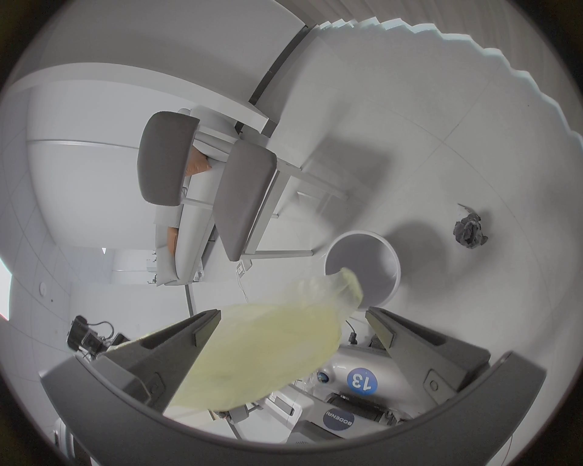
<question>distance from camera to the point at (344, 347)? A rough figure will do.</question>
<answer>44 cm</answer>
<question>Please report the distance between the lens and the point at (192, 173). A rough figure will do.</question>
<answer>99 cm</answer>
<question>Is the gap between the camera and the point at (256, 201) smaller than 58 cm? (Y/N)</question>
<answer>Y</answer>
